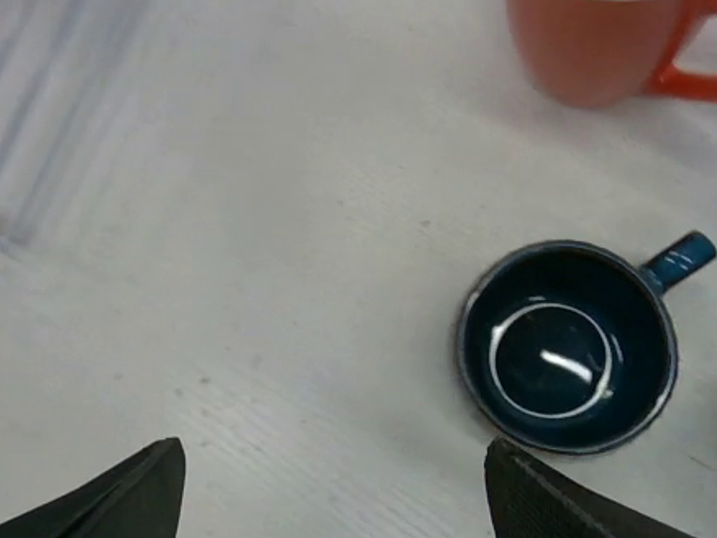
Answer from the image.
**Question:** Looking at the image, are the gripper's fingertips to the left or to the right of the orange cup near (598, 45)?
**Answer:** left

**Question:** Which way — right or left — should the gripper move to back off from the navy cup near (565, 353)?
**Answer:** left

**Question:** in the photo, does the navy cup near (565, 353) have to go down or up to get to the orange cup near (598, 45)?
**Answer:** up

